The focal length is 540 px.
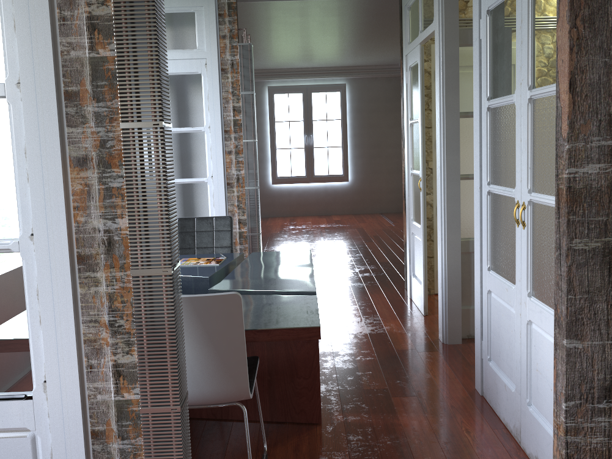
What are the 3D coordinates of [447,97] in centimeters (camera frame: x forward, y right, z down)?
(358, 95, -89)

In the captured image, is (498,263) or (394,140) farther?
(394,140)

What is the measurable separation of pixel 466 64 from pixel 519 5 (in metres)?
1.41

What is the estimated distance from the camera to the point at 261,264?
355 centimetres

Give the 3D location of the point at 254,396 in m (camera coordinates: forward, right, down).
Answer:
(2.85, -0.27, 0.87)

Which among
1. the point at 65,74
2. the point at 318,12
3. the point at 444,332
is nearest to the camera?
the point at 65,74

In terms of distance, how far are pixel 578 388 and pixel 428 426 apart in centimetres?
140

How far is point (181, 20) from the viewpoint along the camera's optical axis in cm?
473

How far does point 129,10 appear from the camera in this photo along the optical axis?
4.58 ft

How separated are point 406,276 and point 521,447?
2.75 m

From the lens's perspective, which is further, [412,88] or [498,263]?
[412,88]

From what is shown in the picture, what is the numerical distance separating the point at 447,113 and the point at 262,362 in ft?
6.67

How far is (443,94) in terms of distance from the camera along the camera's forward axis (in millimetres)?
3590

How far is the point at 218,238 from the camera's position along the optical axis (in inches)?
160

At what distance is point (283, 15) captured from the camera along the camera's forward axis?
6.38m

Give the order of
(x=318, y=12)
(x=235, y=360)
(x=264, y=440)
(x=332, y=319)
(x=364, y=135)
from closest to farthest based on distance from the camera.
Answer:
(x=235, y=360), (x=264, y=440), (x=332, y=319), (x=318, y=12), (x=364, y=135)

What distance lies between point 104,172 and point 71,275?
0.31 m

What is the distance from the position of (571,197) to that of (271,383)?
1.88 metres

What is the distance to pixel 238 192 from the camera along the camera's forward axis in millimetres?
4610

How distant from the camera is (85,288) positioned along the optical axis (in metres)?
1.52

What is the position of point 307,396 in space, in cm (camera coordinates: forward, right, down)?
(281, 1, 85)

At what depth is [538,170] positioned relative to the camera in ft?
7.29
